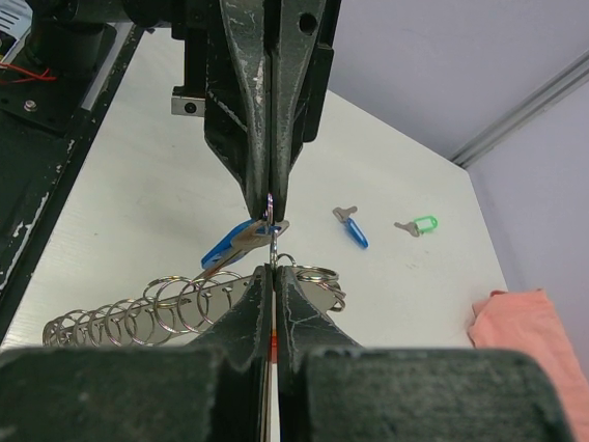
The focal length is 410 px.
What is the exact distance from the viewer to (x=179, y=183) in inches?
17.20

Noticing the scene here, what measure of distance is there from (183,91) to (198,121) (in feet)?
1.023

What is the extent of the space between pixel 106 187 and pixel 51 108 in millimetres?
95

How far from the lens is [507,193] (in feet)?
2.679

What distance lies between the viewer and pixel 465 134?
0.898 m

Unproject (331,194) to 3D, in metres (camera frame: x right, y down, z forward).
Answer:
(0.052, -0.037, 0.578)

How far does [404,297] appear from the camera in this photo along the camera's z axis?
1.794 feet

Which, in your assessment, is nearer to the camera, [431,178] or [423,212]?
[423,212]

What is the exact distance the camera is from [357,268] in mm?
525

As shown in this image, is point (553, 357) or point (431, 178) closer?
point (553, 357)

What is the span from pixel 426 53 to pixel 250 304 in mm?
768

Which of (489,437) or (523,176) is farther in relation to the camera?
(523,176)

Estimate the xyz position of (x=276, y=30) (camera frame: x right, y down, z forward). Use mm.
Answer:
(-7, -77, 164)

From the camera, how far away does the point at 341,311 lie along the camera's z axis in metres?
0.469

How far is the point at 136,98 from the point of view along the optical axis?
1.533 ft

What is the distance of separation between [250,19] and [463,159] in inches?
34.32

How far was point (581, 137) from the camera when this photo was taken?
72.8cm
